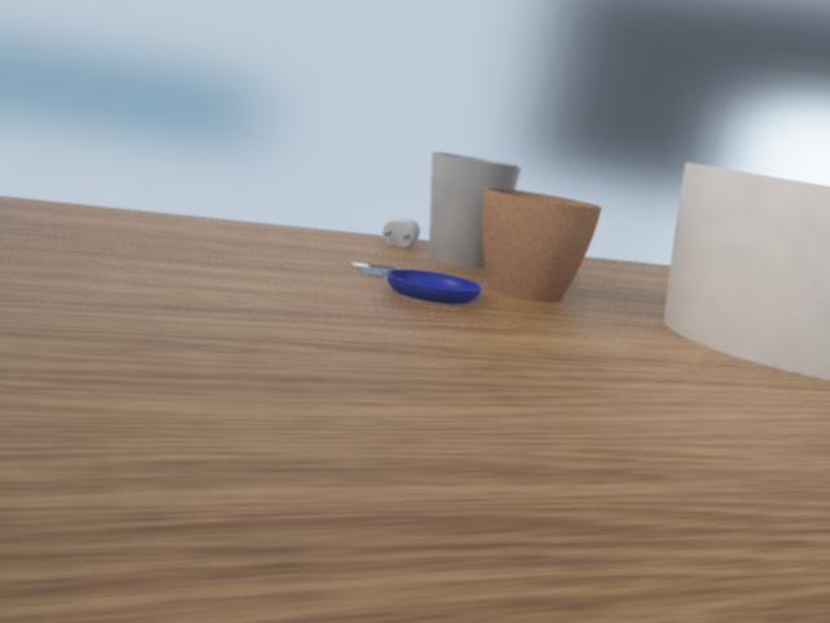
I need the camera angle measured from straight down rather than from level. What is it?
79 degrees
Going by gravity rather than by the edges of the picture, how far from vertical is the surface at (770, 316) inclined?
5 degrees
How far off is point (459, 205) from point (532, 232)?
6 inches
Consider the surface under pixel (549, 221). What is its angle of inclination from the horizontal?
84 degrees
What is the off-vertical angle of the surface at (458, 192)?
8 degrees
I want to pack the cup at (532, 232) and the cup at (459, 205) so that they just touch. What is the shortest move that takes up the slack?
2 inches
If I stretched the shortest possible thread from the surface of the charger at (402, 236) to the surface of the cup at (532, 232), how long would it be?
6 inches
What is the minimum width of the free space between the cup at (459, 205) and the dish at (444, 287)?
6 inches
